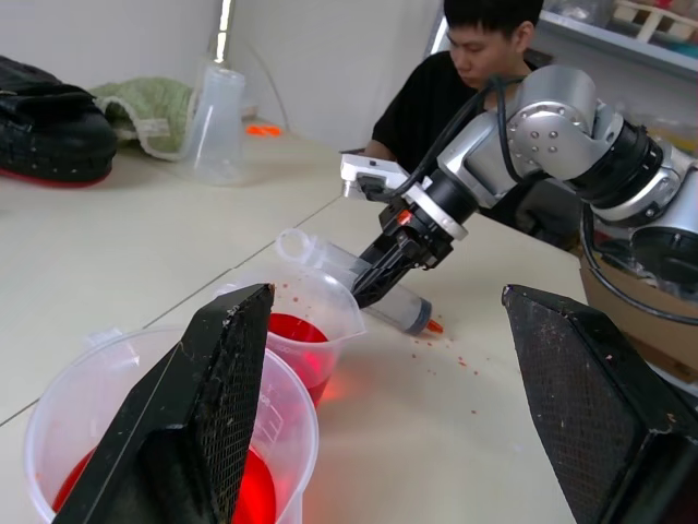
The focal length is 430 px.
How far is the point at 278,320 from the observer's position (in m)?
0.29

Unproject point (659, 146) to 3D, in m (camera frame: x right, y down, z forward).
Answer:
(0.214, -0.081, 0.294)

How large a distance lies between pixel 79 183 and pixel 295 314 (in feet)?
1.02

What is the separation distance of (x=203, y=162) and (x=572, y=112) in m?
0.42

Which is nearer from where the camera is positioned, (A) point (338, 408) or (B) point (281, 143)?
(A) point (338, 408)

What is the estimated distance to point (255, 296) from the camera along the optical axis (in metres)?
0.09

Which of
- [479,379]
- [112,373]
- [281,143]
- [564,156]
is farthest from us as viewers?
[281,143]

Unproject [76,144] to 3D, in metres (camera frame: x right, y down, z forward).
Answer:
(-0.272, -0.118, 0.424)

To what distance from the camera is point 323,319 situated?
286 mm

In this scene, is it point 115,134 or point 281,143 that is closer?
point 115,134

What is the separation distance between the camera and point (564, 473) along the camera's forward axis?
0.07 m

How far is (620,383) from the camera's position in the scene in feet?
0.20

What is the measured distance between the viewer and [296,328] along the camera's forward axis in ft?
0.95

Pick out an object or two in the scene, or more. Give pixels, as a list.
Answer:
- person (469,87)

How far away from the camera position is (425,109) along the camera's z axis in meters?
1.04

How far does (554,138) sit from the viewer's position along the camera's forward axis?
276 millimetres

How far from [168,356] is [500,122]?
0.28 m

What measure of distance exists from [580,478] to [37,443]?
0.17 metres
